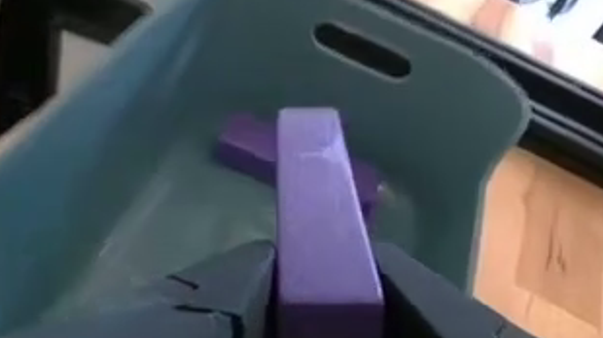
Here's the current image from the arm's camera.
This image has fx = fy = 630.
The straight-line distance between the teal bin at (218, 49) and the dark blue-violet bar at (318, 255) is 0.194 m.
Pixel (537, 103) lies at roughly 0.397 m from the camera.
distance from pixel (537, 103) to pixel (423, 249) is roughly 0.171 m
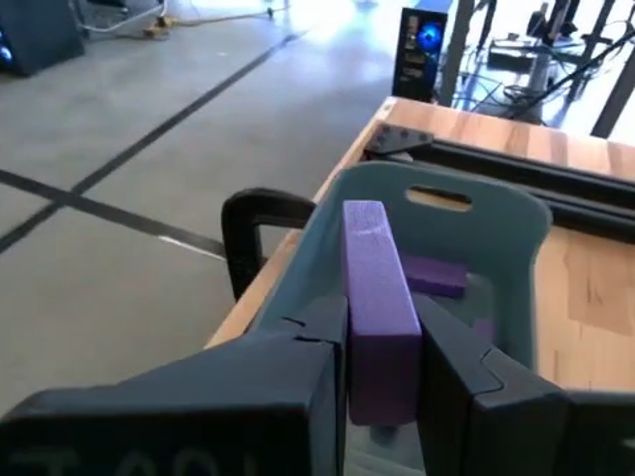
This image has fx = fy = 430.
The straight-line distance between pixel (15, 250) and the table at (621, 286) is 1.754 m.
The slim bar at (377, 307) lies at roughly 0.089 m from the camera.
distance from pixel (128, 68) to the slim bar at (377, 307) is roughly 3.024 m
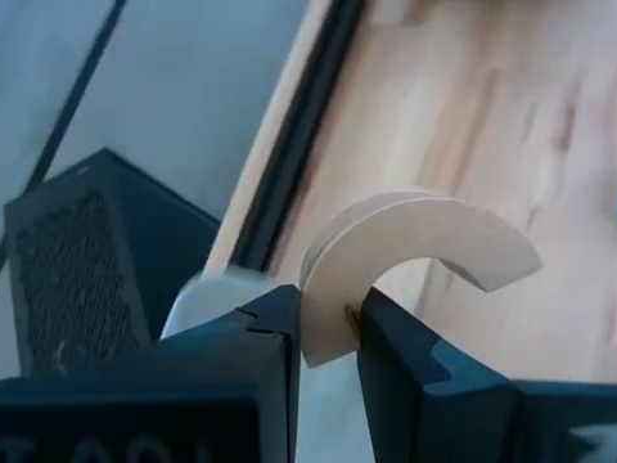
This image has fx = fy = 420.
The straight-line distance between pixel (347, 247) and the tan wooden arch at (400, 224) is 0.012 m.
Pixel (223, 124) lies at roughly 1.335 m from the camera.
distance from pixel (190, 215) to pixel (75, 152) is roughly 0.917 m
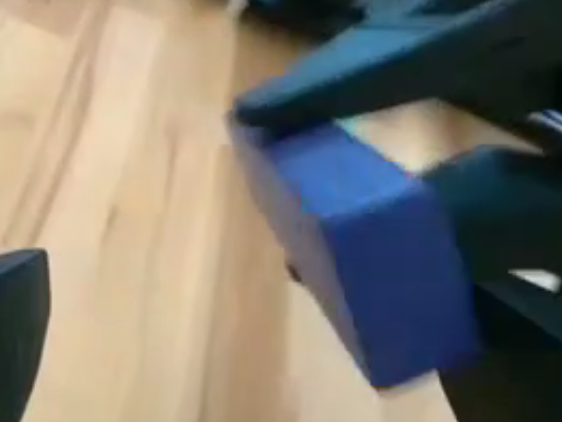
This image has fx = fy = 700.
The straight-line distance between the dark blue bar at (358, 250) and pixel (481, 24) is 0.054 m.
Pixel (423, 115) lies at roughly 0.470 m from the camera.
distance from pixel (487, 24) to pixel (207, 134) is roughly 0.239 m
